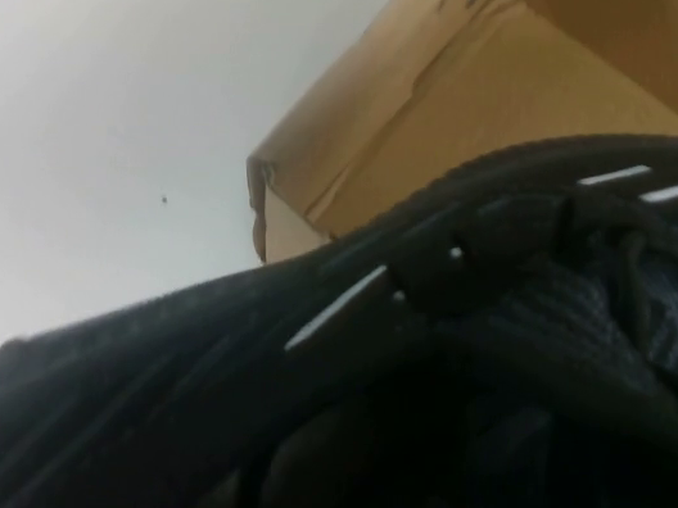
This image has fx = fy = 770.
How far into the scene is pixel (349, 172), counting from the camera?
About 40.3cm
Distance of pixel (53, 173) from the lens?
About 39.9cm
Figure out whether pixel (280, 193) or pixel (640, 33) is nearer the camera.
Pixel (280, 193)
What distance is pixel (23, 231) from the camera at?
About 39.0cm
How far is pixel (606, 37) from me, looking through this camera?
About 41.5cm
